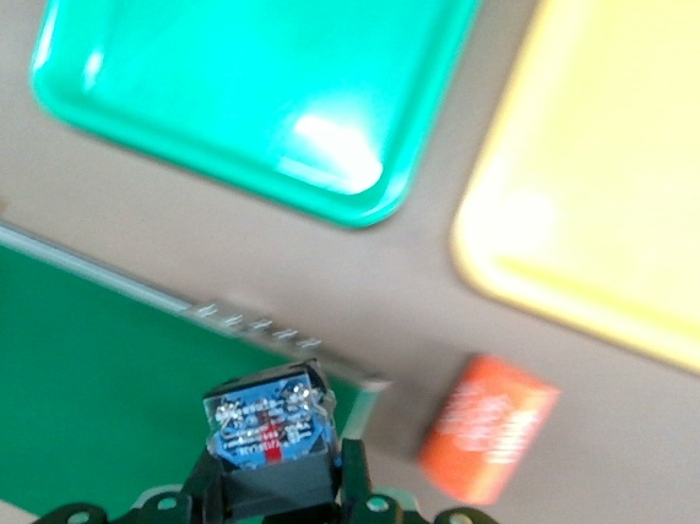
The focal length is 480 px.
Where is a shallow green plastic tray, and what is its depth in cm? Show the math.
Location: (281, 103)
Opposite edges: (50, 113), (437, 113)
Apparent size = 437 - 50 = 387 px
Real size ≈ 24.4 cm
Depth = focal length · real size / apparent size = 480 · 24.4 / 387 = 30.3 cm
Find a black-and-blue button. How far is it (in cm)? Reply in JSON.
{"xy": [270, 438], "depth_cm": 14.1}
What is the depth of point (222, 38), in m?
0.308
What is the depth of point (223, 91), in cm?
31.1
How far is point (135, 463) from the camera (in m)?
0.269
